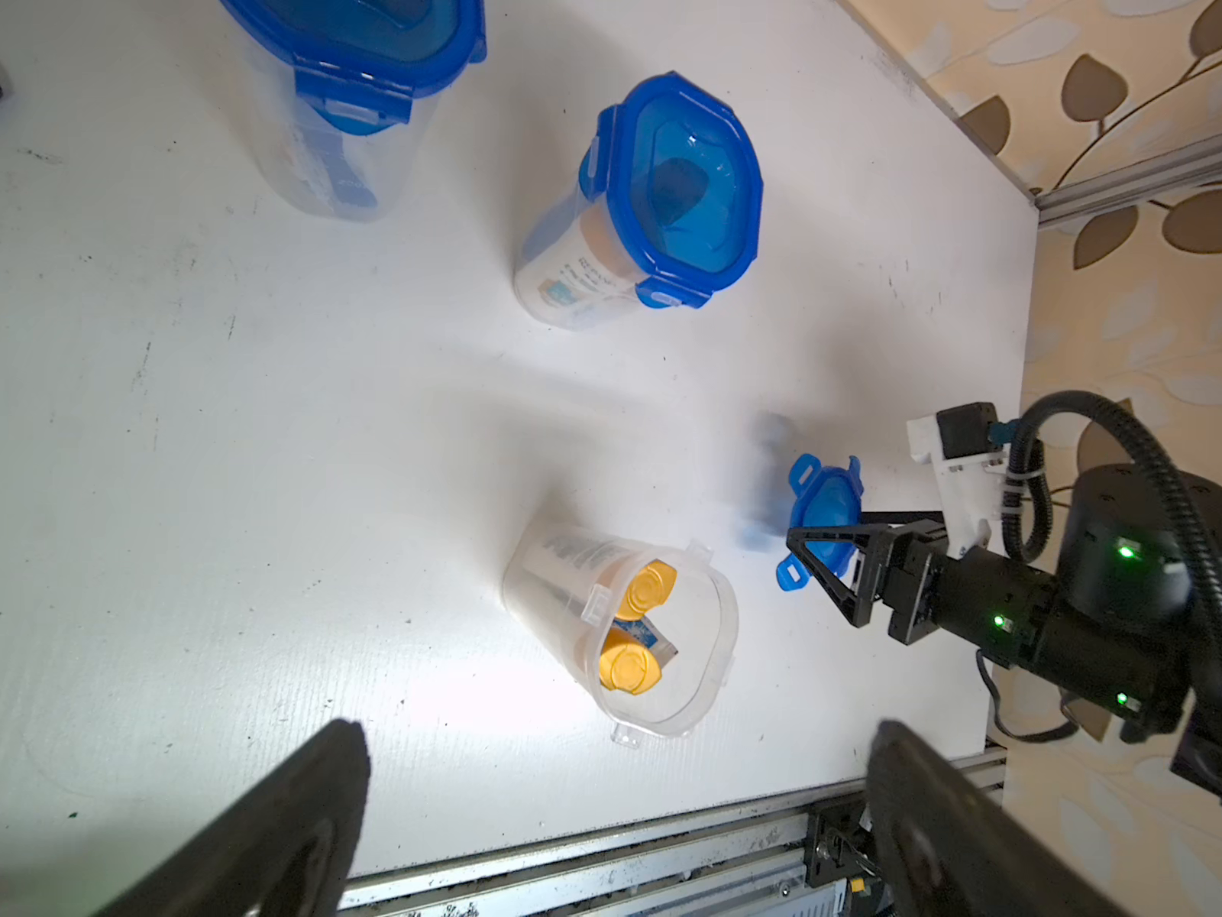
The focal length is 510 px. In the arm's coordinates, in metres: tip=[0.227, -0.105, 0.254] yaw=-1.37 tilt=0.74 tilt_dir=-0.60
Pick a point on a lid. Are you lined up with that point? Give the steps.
Lid: pixel (673, 160)
Spot straight below the gripper: (390, 559)
Gap right in the image ≈ 0.090 m
Gap up in the image ≈ 0.176 m
Image right, in the arm's axes = (cos(yaw), sin(yaw)) = (cos(-1.37), sin(-1.37)) = (0.199, -0.980)
Image up, in the arm's axes = (-sin(yaw), cos(yaw)) = (0.980, 0.199)
Move = gap right × image right + gap up × image up = 0.090 × (0.199, -0.980) + 0.176 × (0.980, 0.199) = (0.190, -0.053) m
New position = tip + move = (0.227, -0.105) + (0.190, -0.053) = (0.417, -0.158) m
Distance to move = √(0.190² + (-0.053)²) = 0.197 m
Lined up (within 0.02 m)? 0.197 ≥ 0.02, so no
